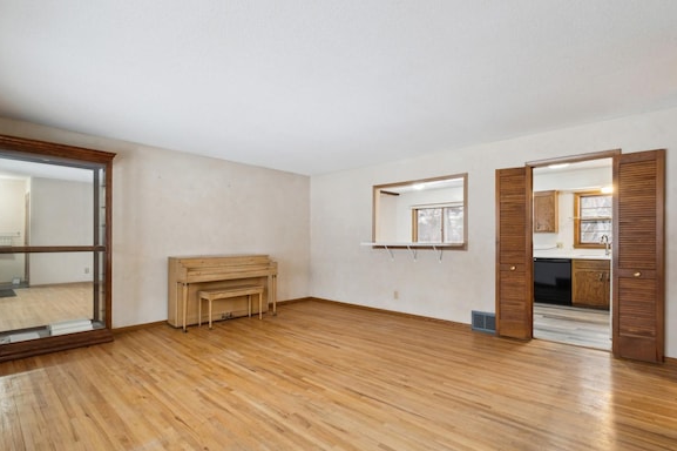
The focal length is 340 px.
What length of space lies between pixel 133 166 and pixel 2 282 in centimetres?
188

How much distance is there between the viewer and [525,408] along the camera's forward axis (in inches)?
94.1

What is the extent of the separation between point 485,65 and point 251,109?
7.10ft

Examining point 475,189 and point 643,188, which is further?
point 475,189

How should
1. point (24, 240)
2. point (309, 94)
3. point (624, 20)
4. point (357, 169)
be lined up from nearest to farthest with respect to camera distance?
point (624, 20) → point (309, 94) → point (24, 240) → point (357, 169)

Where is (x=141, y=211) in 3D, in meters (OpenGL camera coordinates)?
(-2.67, 0.18, -4.77)

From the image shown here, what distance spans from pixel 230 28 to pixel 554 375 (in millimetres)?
3716

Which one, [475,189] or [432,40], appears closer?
[432,40]

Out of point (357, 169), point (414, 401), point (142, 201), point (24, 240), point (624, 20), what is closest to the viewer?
point (624, 20)

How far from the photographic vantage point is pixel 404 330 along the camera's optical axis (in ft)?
14.9

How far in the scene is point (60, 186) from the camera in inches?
158

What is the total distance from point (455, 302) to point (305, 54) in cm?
374

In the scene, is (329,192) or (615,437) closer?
(615,437)

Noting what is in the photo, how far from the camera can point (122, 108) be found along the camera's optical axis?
11.4 feet

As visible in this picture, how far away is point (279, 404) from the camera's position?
2.49 meters

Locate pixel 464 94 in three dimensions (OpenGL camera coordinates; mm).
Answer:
(1104, 1145, -3001)

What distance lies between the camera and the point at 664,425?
2142 mm

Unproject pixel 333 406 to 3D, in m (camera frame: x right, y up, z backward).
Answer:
(-0.03, -1.30, -2.44)

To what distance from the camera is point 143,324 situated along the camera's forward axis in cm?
472

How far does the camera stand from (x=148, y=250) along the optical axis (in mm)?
4820

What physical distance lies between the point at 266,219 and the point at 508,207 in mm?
3934

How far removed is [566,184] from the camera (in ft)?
21.3

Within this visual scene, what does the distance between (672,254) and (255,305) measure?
525cm
